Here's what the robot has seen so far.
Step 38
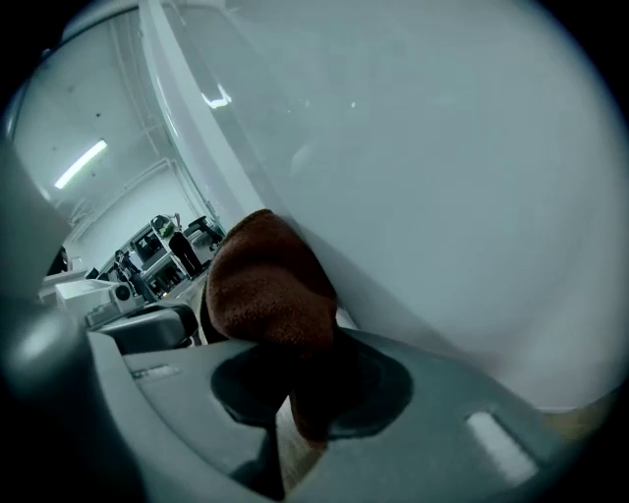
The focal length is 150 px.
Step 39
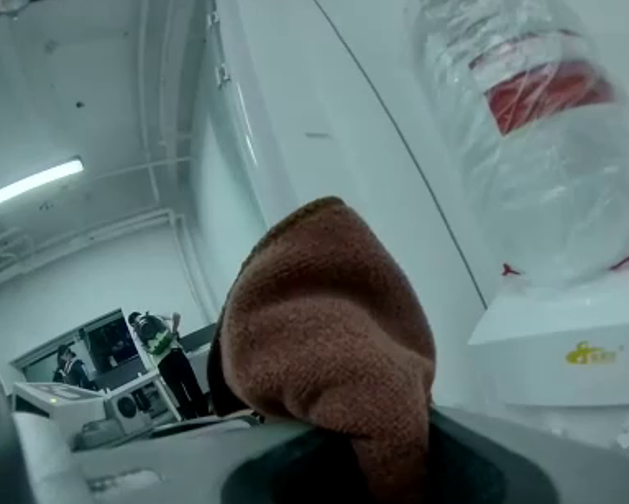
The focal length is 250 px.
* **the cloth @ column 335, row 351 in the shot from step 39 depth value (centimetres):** 8.0
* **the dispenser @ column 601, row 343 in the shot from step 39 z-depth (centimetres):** 12.1
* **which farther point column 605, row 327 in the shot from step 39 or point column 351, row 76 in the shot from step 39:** point column 351, row 76 in the shot from step 39
